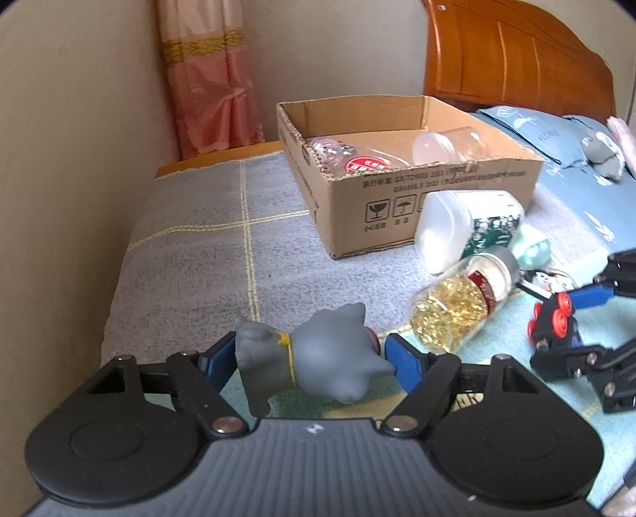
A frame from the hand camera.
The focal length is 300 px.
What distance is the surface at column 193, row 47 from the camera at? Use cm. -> 53.3 cm
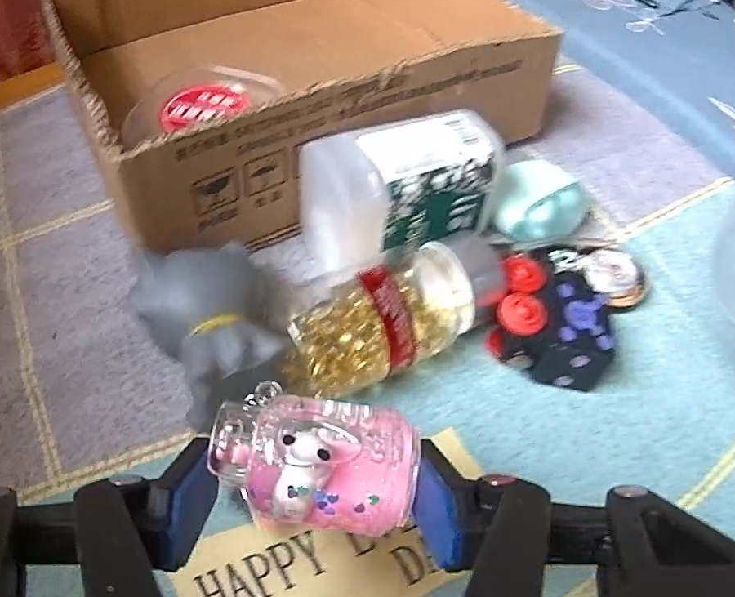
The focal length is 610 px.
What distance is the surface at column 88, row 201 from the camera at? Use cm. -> 31.3 cm
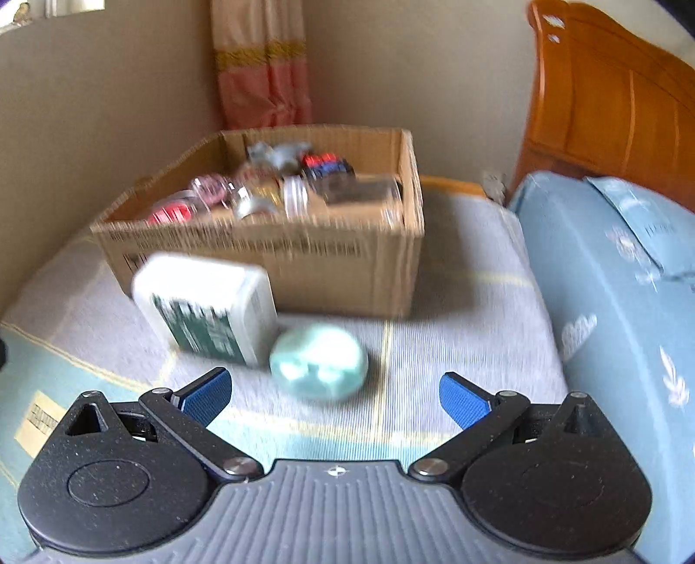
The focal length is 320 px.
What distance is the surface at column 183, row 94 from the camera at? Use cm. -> 59.6 cm
